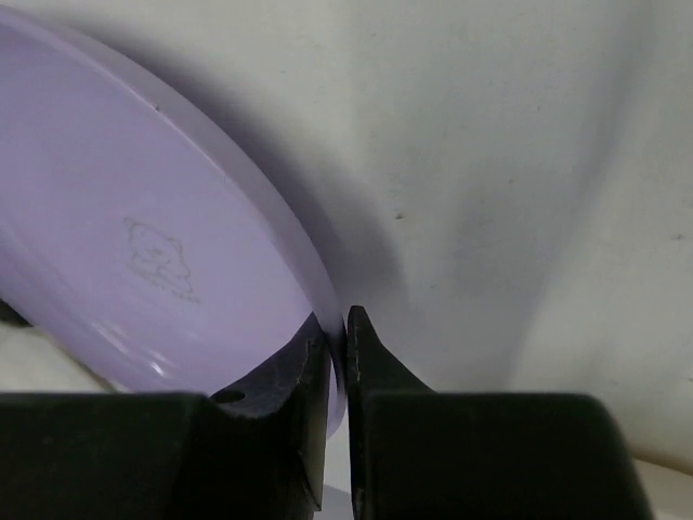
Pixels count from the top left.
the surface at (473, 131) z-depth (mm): 102
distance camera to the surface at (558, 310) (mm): 131
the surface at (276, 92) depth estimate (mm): 114
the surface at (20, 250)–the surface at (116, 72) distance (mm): 151
